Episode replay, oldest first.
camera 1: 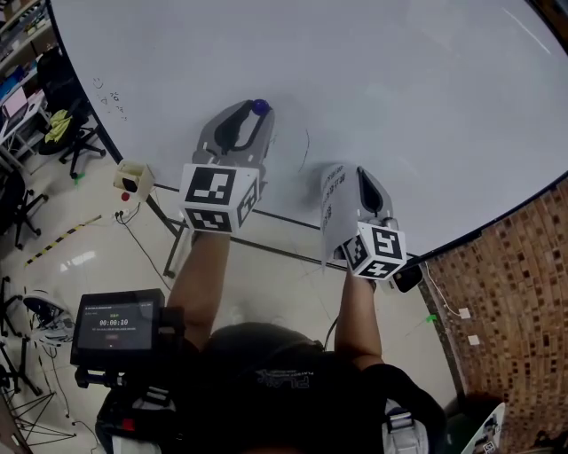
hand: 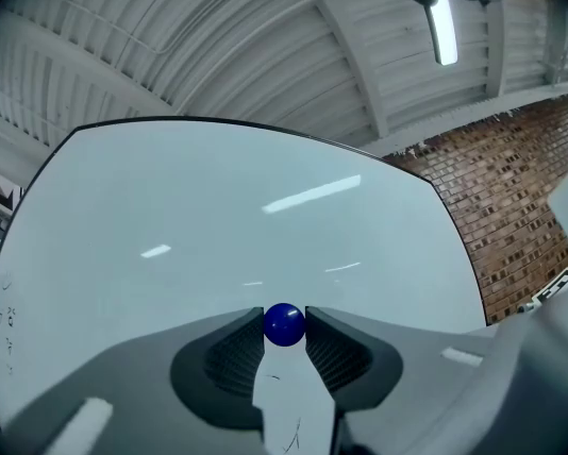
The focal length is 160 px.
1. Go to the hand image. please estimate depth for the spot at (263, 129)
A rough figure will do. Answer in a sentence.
The range from the camera to the spot at (263, 129) is 31 centimeters.
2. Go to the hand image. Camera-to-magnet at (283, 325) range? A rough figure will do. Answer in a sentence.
Measured from the camera, the magnet at (283, 325) is 10 centimeters away.
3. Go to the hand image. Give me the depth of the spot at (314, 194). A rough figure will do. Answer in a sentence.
The camera is separated from the spot at (314, 194) by 25 centimeters.
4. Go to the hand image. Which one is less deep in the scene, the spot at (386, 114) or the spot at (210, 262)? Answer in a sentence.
Between the spot at (386, 114) and the spot at (210, 262), the one that comes first in depth is the spot at (210, 262).
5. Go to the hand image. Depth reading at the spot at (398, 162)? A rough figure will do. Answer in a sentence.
The range from the camera to the spot at (398, 162) is 116 centimeters.
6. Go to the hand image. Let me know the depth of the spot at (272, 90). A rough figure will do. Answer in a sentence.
The spot at (272, 90) is at a depth of 112 centimeters.
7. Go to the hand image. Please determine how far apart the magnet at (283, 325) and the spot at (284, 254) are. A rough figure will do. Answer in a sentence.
The distance separating the magnet at (283, 325) and the spot at (284, 254) is roughly 10 centimeters.
